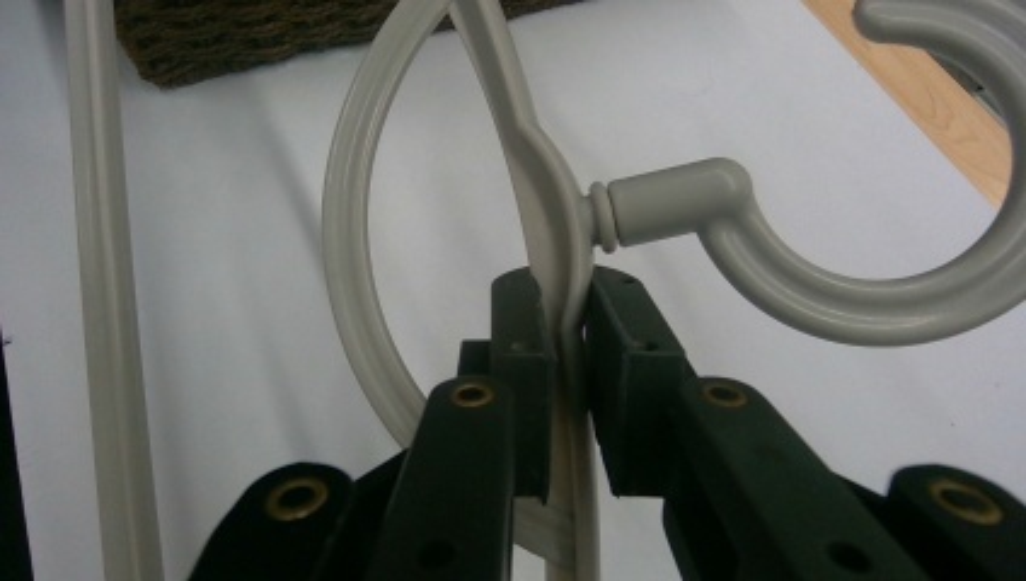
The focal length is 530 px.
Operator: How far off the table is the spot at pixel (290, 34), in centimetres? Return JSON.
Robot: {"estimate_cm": 1.9}
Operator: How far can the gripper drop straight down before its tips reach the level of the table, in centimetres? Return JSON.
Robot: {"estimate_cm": 12.5}
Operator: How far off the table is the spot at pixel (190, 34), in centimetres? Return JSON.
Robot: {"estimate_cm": 2.9}
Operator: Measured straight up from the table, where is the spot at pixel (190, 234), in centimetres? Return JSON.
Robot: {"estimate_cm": 0.0}
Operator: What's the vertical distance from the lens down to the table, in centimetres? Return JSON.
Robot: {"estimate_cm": 22.8}
